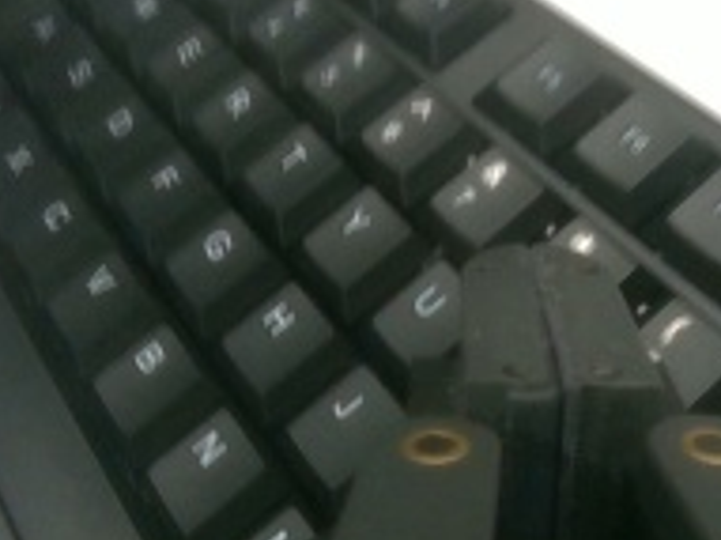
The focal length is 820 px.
**Question:** How far off is pixel (586,356) from whoever took this picture (cm)?
**Answer:** 7.6 centimeters

**Question:** How far off is pixel (454,54) from whoever took this picture (cm)?
**Answer:** 14.5 centimeters

**Question:** How far off is pixel (96,492) from whoever took this picture (cm)?
**Answer:** 12.4 centimeters

**Question:** How far off is pixel (647,428) from whoever took this picture (cm)?
**Answer:** 7.1 centimeters

**Question:** How far off is pixel (35,118) from whoever took this picture (cm)?
**Answer:** 17.3 centimeters

